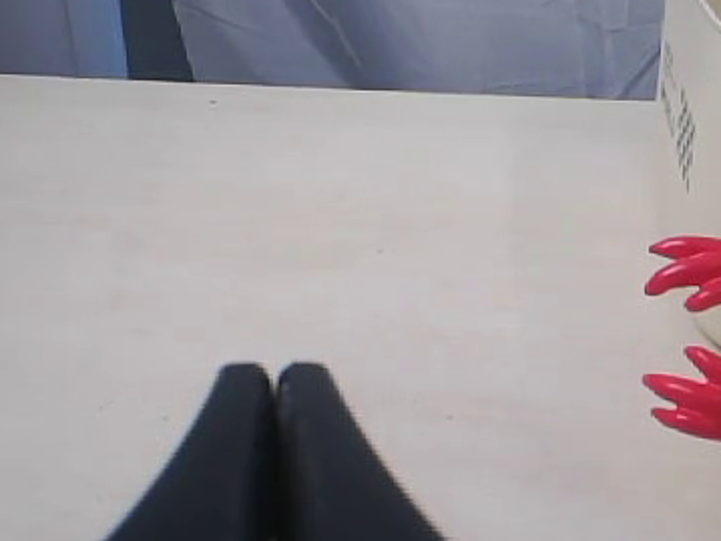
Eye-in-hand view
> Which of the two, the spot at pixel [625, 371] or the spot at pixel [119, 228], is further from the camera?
The spot at pixel [119, 228].
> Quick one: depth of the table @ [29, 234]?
Approximately 0.528 m.
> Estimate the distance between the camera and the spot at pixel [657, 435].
Approximately 0.411 m.
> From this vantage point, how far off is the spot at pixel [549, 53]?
Approximately 0.835 m.
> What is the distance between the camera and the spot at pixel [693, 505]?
Approximately 0.382 m.
